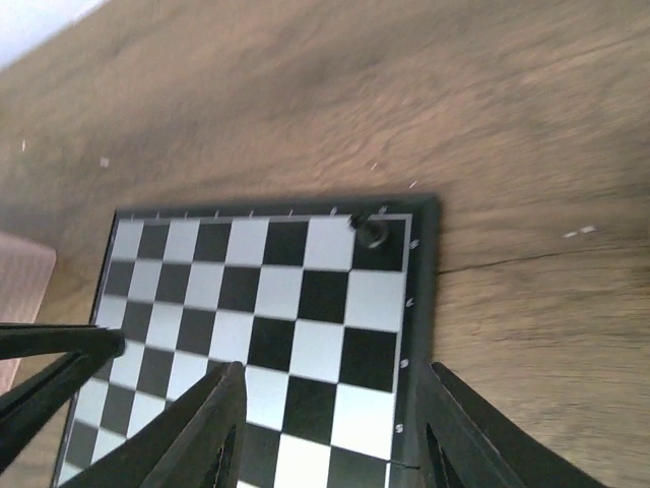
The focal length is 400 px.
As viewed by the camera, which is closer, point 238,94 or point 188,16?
point 238,94

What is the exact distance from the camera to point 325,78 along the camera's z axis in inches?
11.69

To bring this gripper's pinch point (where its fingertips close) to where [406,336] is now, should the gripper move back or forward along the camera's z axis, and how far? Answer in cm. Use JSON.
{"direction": "forward", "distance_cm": 11.2}

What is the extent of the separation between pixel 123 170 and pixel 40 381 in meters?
0.253

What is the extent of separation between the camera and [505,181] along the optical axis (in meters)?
0.219

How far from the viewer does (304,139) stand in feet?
0.959

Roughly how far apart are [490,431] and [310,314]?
0.584 ft

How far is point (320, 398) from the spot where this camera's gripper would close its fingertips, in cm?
13.6

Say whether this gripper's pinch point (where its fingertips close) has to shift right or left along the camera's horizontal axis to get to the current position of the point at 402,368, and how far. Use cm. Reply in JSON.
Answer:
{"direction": "right", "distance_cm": 4.0}

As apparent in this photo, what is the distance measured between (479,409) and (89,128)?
1.605 ft

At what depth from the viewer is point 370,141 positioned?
0.266 meters

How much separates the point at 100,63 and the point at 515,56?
0.451 metres

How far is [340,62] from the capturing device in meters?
0.294

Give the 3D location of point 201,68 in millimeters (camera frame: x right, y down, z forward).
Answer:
(-114, -164, 369)

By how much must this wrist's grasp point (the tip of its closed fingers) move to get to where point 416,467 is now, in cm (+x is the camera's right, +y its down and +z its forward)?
(4.4, 7.4, 9.6)

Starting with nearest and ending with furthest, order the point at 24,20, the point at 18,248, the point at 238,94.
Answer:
1. the point at 238,94
2. the point at 18,248
3. the point at 24,20

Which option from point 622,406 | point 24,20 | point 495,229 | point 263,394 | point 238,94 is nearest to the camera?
point 622,406

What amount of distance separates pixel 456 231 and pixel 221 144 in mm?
206

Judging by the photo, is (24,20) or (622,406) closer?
(622,406)

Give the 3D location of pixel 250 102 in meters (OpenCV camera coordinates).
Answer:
(-0.060, -0.117, 0.328)

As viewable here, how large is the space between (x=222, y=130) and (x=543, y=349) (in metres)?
0.282

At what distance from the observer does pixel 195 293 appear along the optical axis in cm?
28.1

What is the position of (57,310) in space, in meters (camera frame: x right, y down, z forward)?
(-0.257, 0.064, 0.379)

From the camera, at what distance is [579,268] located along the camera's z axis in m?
0.193

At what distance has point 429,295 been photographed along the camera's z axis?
0.684 ft

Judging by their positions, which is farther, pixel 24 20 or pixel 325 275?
pixel 24 20

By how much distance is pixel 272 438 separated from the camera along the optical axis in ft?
0.745
